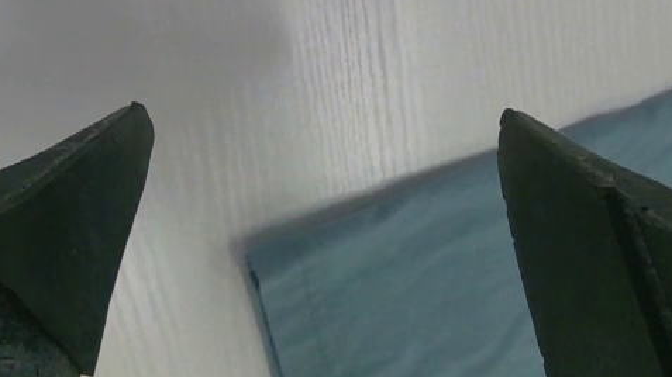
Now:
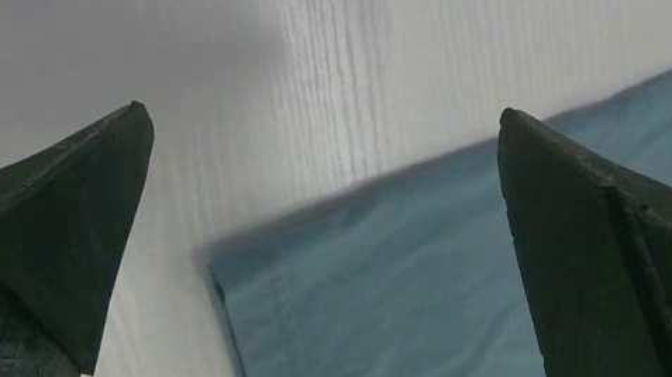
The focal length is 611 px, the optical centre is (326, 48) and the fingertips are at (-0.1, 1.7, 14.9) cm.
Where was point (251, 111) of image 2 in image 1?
[284, 110]
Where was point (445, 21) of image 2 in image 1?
[475, 27]
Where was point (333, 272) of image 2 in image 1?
[361, 265]
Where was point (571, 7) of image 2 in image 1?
[600, 15]
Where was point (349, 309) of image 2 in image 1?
[377, 301]
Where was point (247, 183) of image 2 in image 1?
[280, 178]
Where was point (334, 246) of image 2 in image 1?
[363, 241]
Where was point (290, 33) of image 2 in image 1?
[324, 36]
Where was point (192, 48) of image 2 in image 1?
[228, 49]
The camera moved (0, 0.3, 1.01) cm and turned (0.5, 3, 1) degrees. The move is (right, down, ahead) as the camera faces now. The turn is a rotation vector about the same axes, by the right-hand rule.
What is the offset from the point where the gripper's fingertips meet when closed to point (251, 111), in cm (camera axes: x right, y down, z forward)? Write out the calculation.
In image 1: (284, 110)
Lens distortion: small
With the camera's turn undone = (284, 110) rotated by (-0.5, -3, -1) degrees = (253, 117)
Parallax in y = 117 − 111 = 6 px, too small to triangulate
Estimated depth ≈ 19.6 cm
Right of the camera = (x − centre x) × depth ÷ focal length = (251 − 326) × 19.6 ÷ 611 = -2.4 cm
Down from the camera = (y − centre y) × depth ÷ focal length = (111 − 48) × 19.6 ÷ 611 = 2.0 cm
Offset = (right, down, depth) − fingertips = (-2.4, 2.0, 19.6) − (-0.1, 1.7, 14.9) = (-2.3, 0.3, 4.7) cm
Between the fingers? no
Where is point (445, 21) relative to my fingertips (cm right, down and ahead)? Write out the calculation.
In image 1: (475, 27)
Lens distortion: small
With the camera's turn undone = (475, 27) rotated by (-0.5, -3, -1) degrees = (441, 30)
Parallax in y = 30 − 21 = 9 px, too small to triangulate
Estimated depth ≈ 22.2 cm
Right of the camera = (x − centre x) × depth ÷ focal length = (445 − 326) × 22.2 ÷ 611 = 4.3 cm
Down from the camera = (y − centre y) × depth ÷ focal length = (21 − 48) × 22.2 ÷ 611 = -1.0 cm
Offset = (right, down, depth) − fingertips = (4.3, -1.0, 22.2) − (-0.1, 1.7, 14.9) = (4.4, -2.7, 7.3) cm
Between the fingers? no
